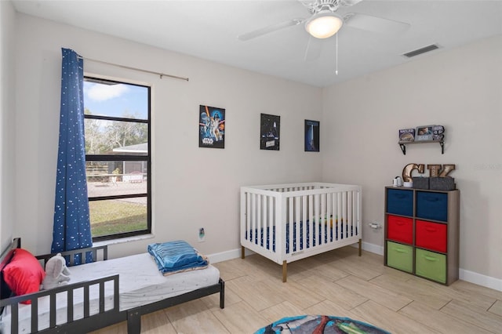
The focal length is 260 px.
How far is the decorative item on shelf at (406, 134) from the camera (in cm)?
314.4
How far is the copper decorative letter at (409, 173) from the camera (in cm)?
314.3
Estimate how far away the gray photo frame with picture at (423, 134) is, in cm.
299.0
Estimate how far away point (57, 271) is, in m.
1.892
